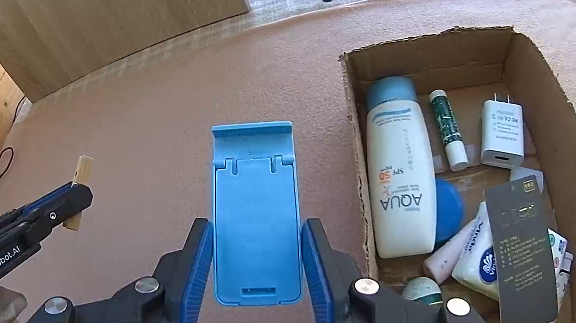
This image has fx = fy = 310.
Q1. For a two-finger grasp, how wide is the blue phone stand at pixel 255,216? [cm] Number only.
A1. 3.4

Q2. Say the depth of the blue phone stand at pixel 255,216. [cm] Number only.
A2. 12.1

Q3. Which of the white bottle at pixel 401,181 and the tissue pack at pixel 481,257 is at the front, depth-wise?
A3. tissue pack

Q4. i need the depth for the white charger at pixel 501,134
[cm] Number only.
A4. 17.9

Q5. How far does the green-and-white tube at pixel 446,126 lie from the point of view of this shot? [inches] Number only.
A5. 8.3

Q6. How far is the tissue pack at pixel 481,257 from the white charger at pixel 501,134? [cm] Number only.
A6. 10.1

